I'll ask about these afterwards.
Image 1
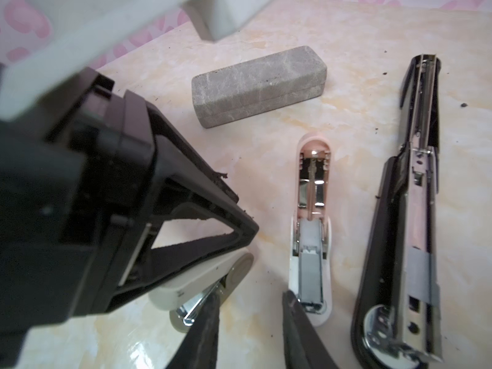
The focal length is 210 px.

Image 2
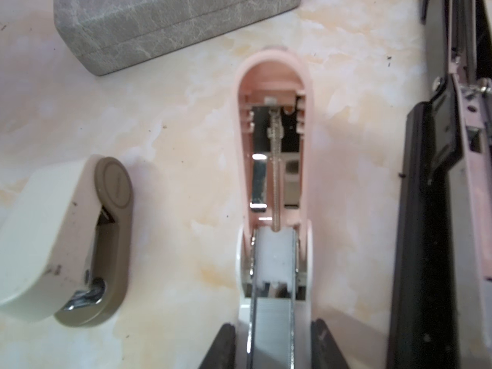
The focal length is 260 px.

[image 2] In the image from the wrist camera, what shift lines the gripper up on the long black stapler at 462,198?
Right 68mm, up 44mm

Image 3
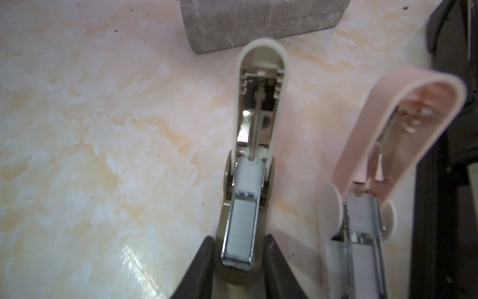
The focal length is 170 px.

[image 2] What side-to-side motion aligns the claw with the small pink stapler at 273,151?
Right 2mm

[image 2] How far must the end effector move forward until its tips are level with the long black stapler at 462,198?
Approximately 16mm

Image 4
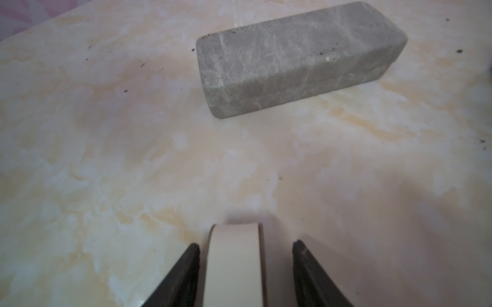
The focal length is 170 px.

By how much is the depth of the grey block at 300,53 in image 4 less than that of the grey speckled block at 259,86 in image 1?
106mm

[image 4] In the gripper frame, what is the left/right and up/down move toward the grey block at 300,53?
Right 44mm, up 92mm

